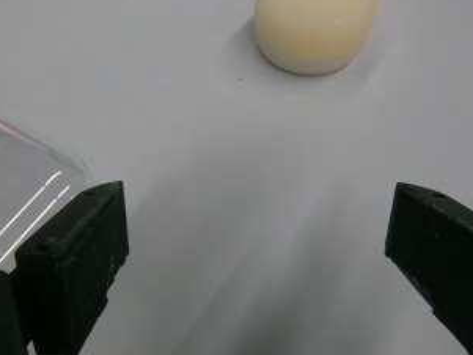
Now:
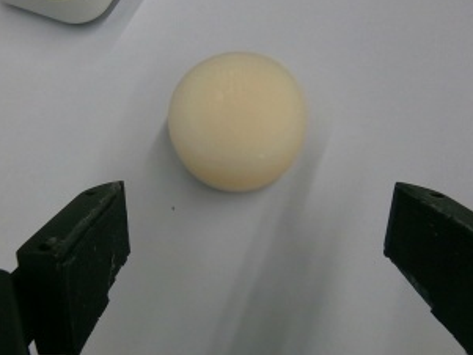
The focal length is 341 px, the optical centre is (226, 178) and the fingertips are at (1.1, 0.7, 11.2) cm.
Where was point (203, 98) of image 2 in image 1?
out of view
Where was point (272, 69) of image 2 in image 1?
out of view
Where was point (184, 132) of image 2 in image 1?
[264, 2]
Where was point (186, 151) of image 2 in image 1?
[262, 19]
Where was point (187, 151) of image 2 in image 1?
[263, 18]
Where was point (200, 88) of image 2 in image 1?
out of view
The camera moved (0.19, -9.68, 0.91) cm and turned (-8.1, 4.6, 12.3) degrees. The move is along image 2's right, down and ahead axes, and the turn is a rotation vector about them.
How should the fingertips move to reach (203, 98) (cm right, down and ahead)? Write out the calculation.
In image 1: out of view, so can't triangulate
Depth ≈ 15.3 cm
Right of the camera = (x - centre x) × depth / focal length = (203 - 226) × 15.3 / 341 = -1.0 cm
Down from the camera = (y - centre y) × depth / focal length = (98 - 178) × 15.3 / 341 = -3.6 cm
From the fingertips = (right, down, depth) - fingertips = (-1.0, -3.6, 15.3) - (1.1, 0.7, 11.2) = (-2.1, -4.3, 4.1) cm
Would closing now pinch that exact spot? no
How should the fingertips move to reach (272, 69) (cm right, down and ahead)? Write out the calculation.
In image 1: out of view, so can't triangulate
Depth ≈ 15.8 cm
Right of the camera = (x - centre x) × depth / focal length = (272 - 226) × 15.8 / 341 = 2.1 cm
Down from the camera = (y - centre y) × depth / focal length = (69 - 178) × 15.8 / 341 = -5.1 cm
From the fingertips = (right, down, depth) - fingertips = (2.1, -5.1, 15.8) - (1.1, 0.7, 11.2) = (1.0, -5.8, 4.6) cm
Would closing now pinch that exact spot? no
